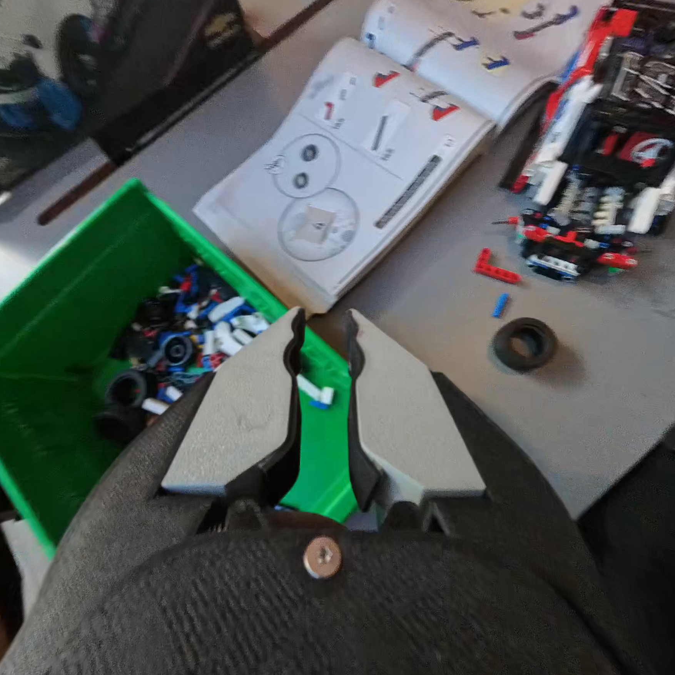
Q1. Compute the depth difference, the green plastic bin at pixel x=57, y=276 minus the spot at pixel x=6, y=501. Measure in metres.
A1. -0.069 metres

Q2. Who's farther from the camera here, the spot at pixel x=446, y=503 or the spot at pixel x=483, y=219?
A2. the spot at pixel x=483, y=219

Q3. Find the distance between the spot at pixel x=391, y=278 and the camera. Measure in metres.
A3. 0.313 metres

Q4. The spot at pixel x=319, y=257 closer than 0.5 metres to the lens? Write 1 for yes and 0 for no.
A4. 1

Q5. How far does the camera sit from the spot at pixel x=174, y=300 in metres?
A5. 0.317 metres

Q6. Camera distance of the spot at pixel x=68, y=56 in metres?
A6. 0.327 metres

